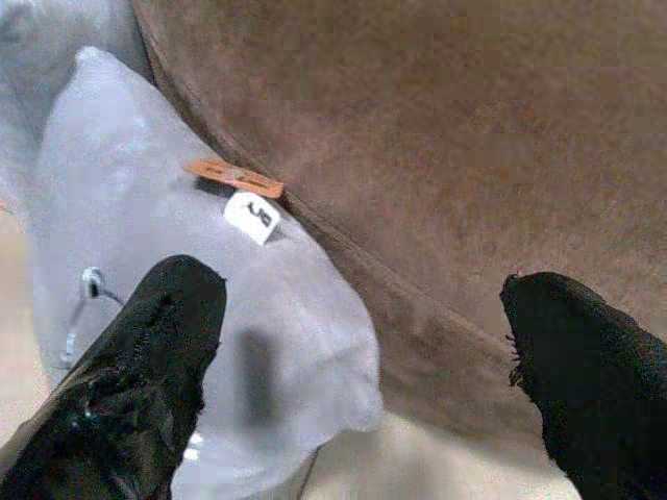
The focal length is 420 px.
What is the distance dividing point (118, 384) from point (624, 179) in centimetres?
20.6

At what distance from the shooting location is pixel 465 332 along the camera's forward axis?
0.646 ft

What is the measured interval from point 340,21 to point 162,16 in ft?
0.37

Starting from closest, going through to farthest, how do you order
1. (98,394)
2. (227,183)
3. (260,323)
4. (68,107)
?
1. (98,394)
2. (260,323)
3. (227,183)
4. (68,107)

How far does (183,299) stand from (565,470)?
78 millimetres

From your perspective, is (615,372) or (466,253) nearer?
(615,372)

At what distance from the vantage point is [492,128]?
190 millimetres

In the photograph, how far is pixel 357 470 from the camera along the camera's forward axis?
48.7 cm

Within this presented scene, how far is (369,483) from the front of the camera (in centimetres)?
48.1

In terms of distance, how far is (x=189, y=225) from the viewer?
189 mm

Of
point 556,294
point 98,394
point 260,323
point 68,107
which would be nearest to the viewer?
point 98,394

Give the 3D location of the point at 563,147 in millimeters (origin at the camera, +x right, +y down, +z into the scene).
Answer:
(102, -45, 188)

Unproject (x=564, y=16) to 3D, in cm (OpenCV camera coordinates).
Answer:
(12.0, -12.1, 22.0)

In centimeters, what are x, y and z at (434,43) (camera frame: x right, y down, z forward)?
(4.9, -10.1, 20.7)

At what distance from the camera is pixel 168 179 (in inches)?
8.07

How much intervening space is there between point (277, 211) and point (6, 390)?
48.6 cm

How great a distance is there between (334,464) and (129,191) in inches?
15.96

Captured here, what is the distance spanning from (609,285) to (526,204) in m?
0.05

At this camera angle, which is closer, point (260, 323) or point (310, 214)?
point (260, 323)

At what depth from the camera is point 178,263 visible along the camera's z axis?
3.45 inches

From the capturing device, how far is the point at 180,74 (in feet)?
0.80

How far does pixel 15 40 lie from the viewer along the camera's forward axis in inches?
10.37

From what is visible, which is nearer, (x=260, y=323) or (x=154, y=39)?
(x=260, y=323)
